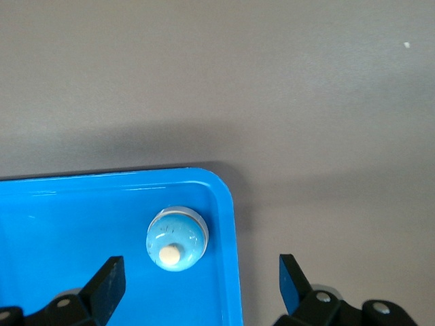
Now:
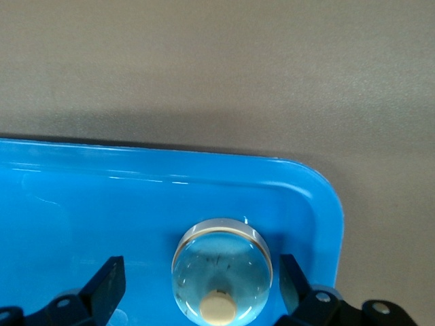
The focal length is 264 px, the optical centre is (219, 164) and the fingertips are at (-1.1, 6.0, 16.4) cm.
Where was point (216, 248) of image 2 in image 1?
[166, 222]
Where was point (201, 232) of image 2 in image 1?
[160, 216]
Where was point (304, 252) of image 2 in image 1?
[217, 218]
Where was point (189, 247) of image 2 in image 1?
[153, 225]
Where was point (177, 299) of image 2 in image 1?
[149, 255]
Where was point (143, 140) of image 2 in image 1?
[119, 166]
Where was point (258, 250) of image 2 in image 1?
[192, 220]
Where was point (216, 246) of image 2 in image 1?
[166, 221]
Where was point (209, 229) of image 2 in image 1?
[163, 213]
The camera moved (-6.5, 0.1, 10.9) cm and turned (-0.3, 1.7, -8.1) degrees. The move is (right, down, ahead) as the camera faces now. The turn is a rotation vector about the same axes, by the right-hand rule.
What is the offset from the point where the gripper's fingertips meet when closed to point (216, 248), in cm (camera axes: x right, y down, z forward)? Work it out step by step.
In image 1: (166, 222)
Lens distortion: small
Without the rotation = (166, 222) rotated by (0.3, -1.7, 8.1) degrees = (150, 212)
Shift in x = 150 - 216 = -66 px
Pixels from centre = 150 - 219 = -69 px
Depth = (focal length * move right - pixels from centre * move ahead) / shift = (264 * (-6.5) - (-69) * 10.9) / (-66) = (-1716 - (-752.1)) / (-66) = -963.9 / (-66) = 14.6 cm
Right of the camera = (x - centre x) * depth / focal length = (216 - 219) * 14.6 / 264 = -0.2 cm
Down from the camera = (y - centre y) * depth / focal length = (248 - 164) * 14.6 / 264 = 4.6 cm
Offset = (right, down, depth) - fingertips = (-0.2, 4.6, 14.6) - (-1.1, 6.0, 16.4) = (0.9, -1.4, -1.8) cm
If I closed now, would that point be between the fingertips? maybe
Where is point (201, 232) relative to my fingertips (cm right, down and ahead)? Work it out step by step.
In image 1: (160, 216)
Lens distortion: small
Without the rotation = (160, 216) rotated by (0.3, -1.7, 8.1) degrees = (145, 206)
Shift in x = 145 - 201 = -56 px
Pixels from centre = 145 - 219 = -74 px
Depth = (focal length * move right - pixels from centre * move ahead) / shift = (264 * (-6.5) - (-74) * 10.9) / (-56) = (-1716 - (-806.6)) / (-56) = -909.4 / (-56) = 16.2 cm
Right of the camera = (x - centre x) * depth / focal length = (201 - 219) * 16.2 / 264 = -1.1 cm
Down from the camera = (y - centre y) * depth / focal length = (232 - 164) * 16.2 / 264 = 4.2 cm
Offset = (right, down, depth) - fingertips = (-1.1, 4.2, 16.2) - (-1.1, 6.0, 16.4) = (0.0, -1.8, -0.2) cm
If I closed now, would that point be between the fingertips? maybe
